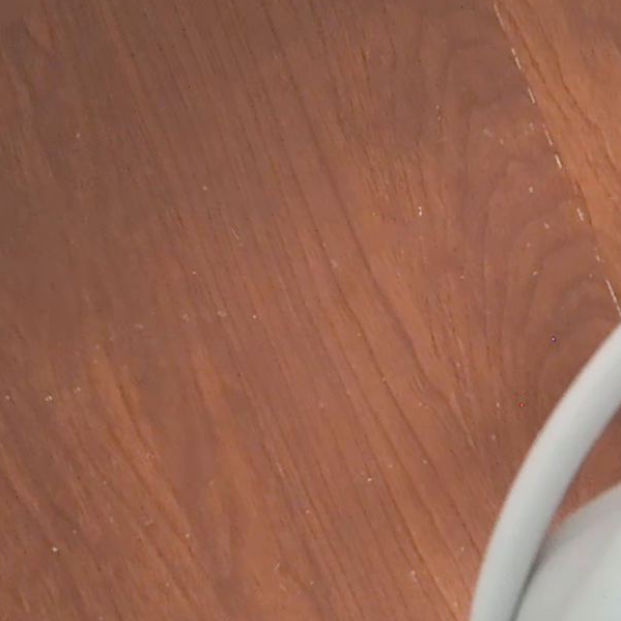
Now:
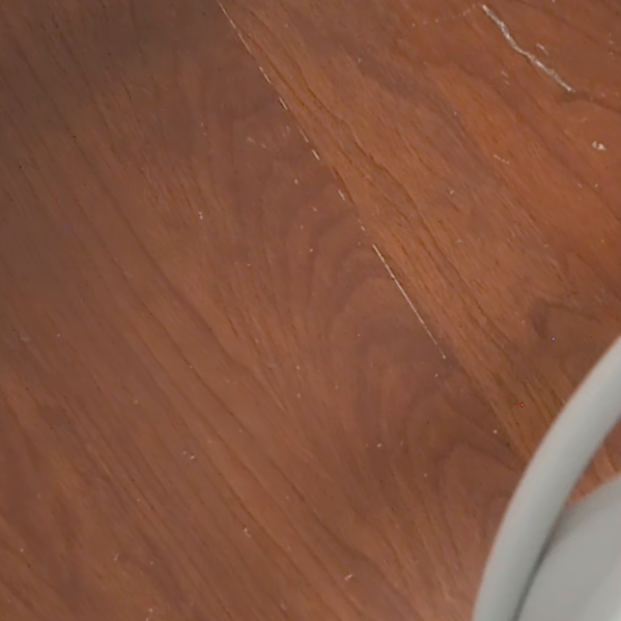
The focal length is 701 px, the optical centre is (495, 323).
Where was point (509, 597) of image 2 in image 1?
moved
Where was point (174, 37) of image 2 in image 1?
[423, 1]
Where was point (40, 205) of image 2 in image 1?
[257, 171]
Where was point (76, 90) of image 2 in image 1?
[311, 48]
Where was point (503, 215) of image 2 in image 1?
out of view
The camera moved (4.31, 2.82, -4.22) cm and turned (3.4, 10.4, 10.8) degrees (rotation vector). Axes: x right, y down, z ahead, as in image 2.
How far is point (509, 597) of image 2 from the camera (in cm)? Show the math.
Same point in image 1: it moved, so can't triangulate
Estimated depth: about 8.3 cm
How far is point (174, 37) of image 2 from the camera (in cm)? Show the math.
Same point in image 1: (423, 1)
Lens distortion: small, but non-square pixels can throw off triangulation
Estimated depth: about 28.9 cm
